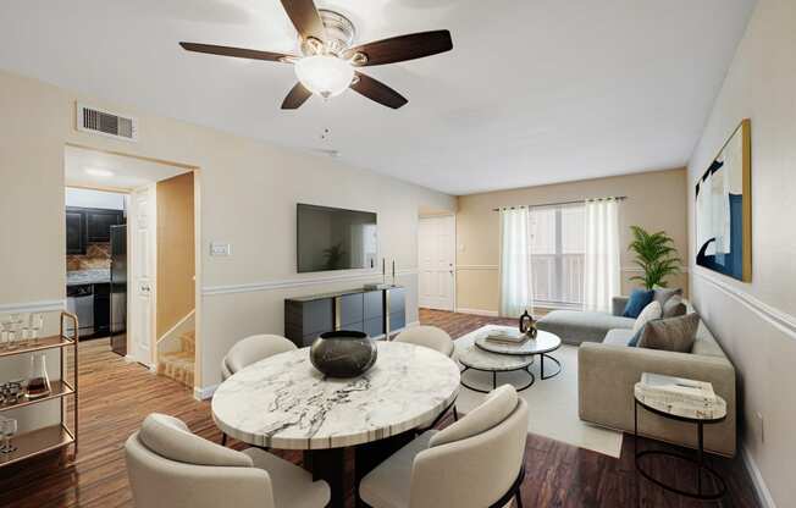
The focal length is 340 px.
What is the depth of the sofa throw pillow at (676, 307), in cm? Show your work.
Opposite edges: (662, 306), (687, 306)
Physical span ~ 20.3 cm
Span in the image = 687 - 662 = 25 px
Distance = focal length * physical span / span in the image = 340 * 20.3 / 25 = 276.1 cm
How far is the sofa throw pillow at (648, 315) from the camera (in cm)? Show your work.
Opposite edges: (632, 327), (662, 309)
Physical span ~ 31.7 cm
Span in the image = sqrt((662 - 632)**2 + (327 - 309)**2) = 35 px
Distance = focal length * physical span / span in the image = 340 * 31.7 / 35 = 307.9 cm
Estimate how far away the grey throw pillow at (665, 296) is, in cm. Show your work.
Opposite edges: (654, 294), (682, 294)
Physical span ~ 31.4 cm
Span in the image = 682 - 654 = 28 px
Distance = focal length * physical span / span in the image = 340 * 31.4 / 28 = 381.3 cm
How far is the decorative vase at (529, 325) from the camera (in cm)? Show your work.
Opposite edges: (525, 309), (530, 338)
Physical span ~ 29.5 cm
Span in the image = sqrt((530 - 525)**2 + (338 - 309)**2) = 29 px
Distance = focal length * physical span / span in the image = 340 * 29.5 / 29 = 345.9 cm
